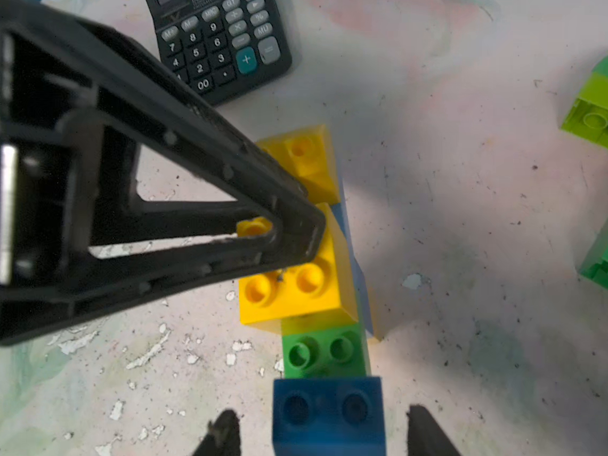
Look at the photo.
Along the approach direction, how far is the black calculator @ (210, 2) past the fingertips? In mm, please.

336 mm

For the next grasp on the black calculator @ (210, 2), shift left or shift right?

left

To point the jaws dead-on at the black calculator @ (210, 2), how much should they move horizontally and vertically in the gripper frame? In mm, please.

left by 103 mm; up by 106 mm

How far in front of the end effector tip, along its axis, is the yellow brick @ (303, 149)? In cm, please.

7.1 cm

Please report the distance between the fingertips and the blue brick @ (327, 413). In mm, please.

6 mm

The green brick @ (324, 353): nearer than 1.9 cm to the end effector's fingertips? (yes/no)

no

